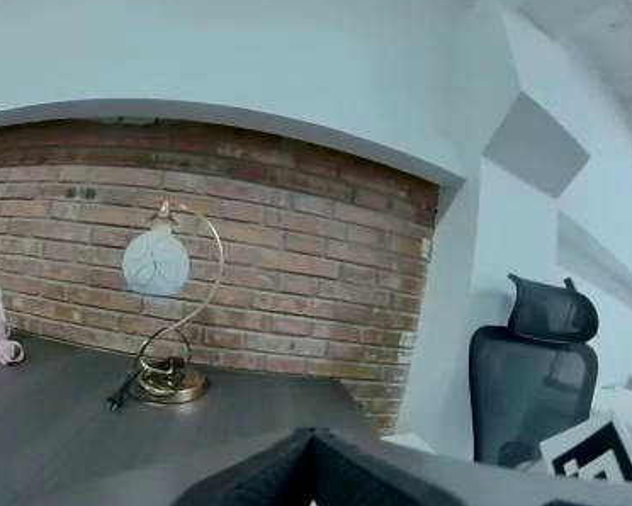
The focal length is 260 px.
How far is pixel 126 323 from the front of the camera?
23.42 inches

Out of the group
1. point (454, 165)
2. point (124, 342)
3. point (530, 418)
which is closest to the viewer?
point (530, 418)

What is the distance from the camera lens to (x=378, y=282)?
0.77m

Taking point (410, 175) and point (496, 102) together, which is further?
point (410, 175)

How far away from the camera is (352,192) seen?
0.77m

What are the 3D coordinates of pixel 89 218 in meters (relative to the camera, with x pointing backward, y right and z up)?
(-0.599, -0.639, 0.126)

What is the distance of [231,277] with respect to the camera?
0.67 meters

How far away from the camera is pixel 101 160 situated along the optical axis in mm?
619

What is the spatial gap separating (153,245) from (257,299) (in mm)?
320

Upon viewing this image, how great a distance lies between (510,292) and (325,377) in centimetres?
61.0

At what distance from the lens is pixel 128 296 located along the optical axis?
605mm

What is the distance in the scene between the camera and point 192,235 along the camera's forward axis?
66.1 cm

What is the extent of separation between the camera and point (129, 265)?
0.42 m

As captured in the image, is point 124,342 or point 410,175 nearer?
point 124,342

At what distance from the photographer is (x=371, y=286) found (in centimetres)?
76.0

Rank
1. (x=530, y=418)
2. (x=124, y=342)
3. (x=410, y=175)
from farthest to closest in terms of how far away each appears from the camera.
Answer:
(x=410, y=175), (x=124, y=342), (x=530, y=418)

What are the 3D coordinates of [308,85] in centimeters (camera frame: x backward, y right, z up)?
(-62.4, -1.9, 43.2)

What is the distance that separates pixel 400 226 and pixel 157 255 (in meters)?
0.67

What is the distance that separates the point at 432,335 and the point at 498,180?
1.659 feet

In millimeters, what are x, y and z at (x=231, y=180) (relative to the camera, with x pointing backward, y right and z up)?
(-697, -230, 204)

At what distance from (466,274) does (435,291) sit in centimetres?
13.0

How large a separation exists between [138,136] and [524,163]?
3.751ft

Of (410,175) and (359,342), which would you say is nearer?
(359,342)
